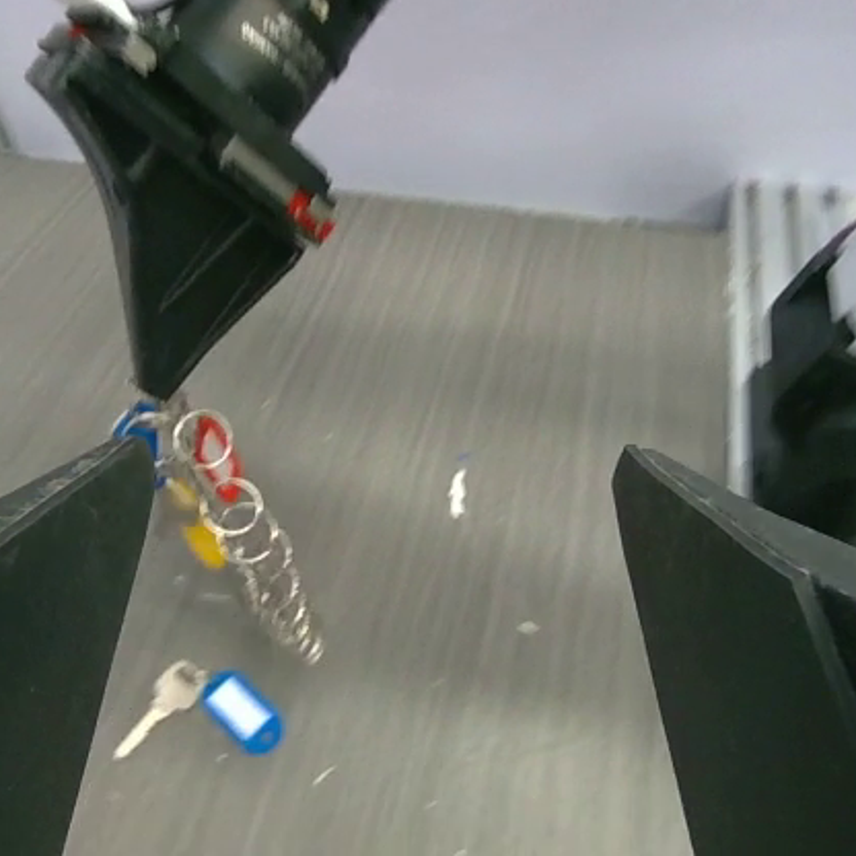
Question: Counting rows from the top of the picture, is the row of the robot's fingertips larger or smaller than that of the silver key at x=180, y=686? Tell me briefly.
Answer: The row number is smaller for the robot's fingertips.

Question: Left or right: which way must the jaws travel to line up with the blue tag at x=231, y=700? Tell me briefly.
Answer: Left, no doubt.

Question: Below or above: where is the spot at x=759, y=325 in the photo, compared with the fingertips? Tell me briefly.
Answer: The spot at x=759, y=325 appears above the fingertips in the photo.

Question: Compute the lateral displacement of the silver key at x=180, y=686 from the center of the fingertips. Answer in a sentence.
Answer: My estimate is 10.7 cm to the left.

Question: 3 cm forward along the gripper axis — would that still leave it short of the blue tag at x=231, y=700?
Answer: yes

